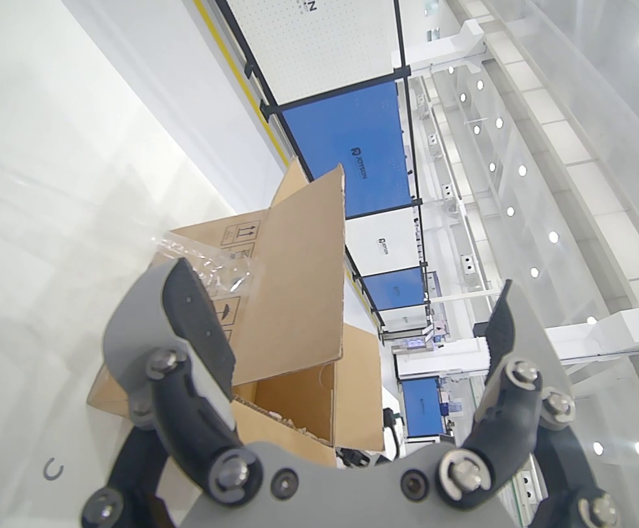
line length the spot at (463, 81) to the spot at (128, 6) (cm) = 777.2
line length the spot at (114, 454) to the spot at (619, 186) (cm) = 624.4
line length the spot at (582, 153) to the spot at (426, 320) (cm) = 380.6
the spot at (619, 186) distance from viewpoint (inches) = 161.8
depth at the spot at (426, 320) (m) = 5.542
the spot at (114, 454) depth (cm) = 32.5
